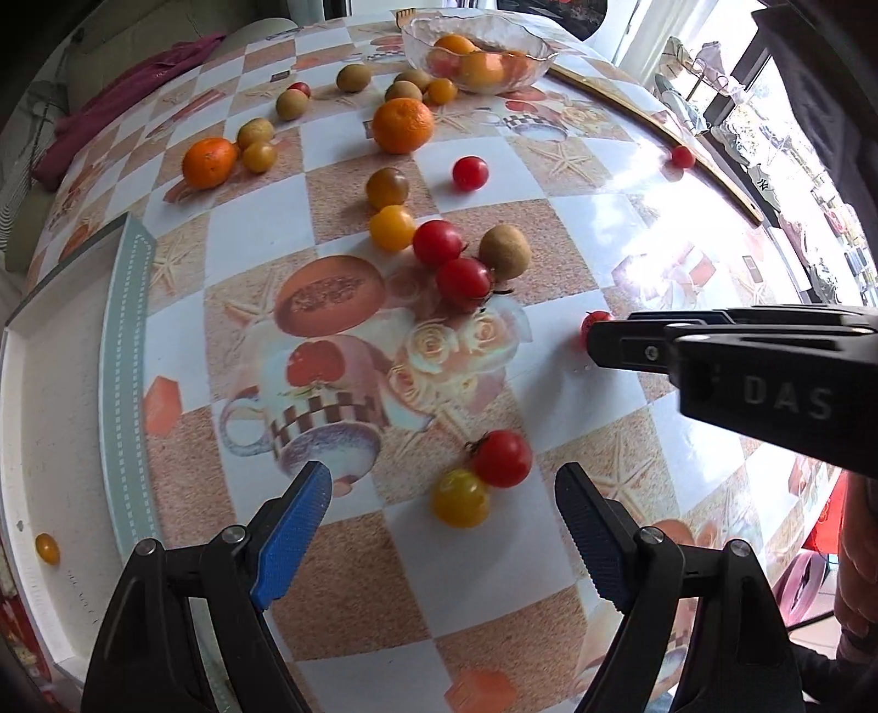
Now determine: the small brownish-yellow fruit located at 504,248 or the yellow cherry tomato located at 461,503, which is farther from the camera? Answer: In this photo, of the small brownish-yellow fruit located at 504,248 and the yellow cherry tomato located at 461,503, the more distant one is the small brownish-yellow fruit.
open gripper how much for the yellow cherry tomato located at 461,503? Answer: The width across the yellow cherry tomato located at 461,503 works out to 0.8 in.
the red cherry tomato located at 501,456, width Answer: A grasp on the red cherry tomato located at 501,456 requires a jaw opening of about 0.9 in.
